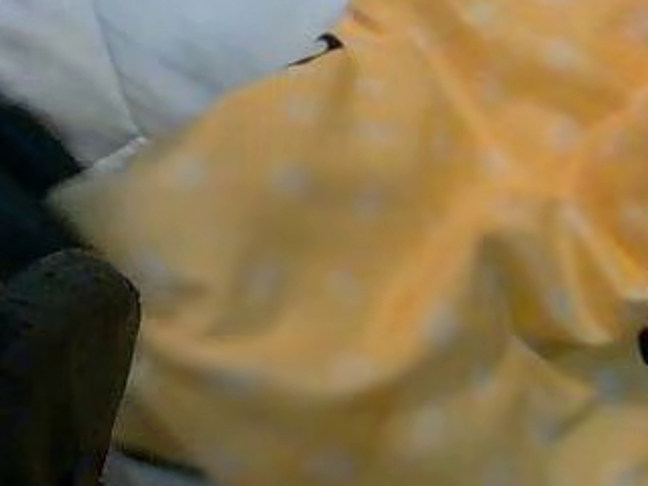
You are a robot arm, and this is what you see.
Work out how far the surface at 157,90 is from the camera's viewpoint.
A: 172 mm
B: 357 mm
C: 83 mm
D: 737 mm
B

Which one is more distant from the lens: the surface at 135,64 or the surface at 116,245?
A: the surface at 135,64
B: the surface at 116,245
A

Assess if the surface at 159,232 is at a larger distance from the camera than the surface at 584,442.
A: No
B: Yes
A

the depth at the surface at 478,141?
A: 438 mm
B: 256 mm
B

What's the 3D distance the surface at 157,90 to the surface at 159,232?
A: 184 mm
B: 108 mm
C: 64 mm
A

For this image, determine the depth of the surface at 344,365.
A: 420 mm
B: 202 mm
B

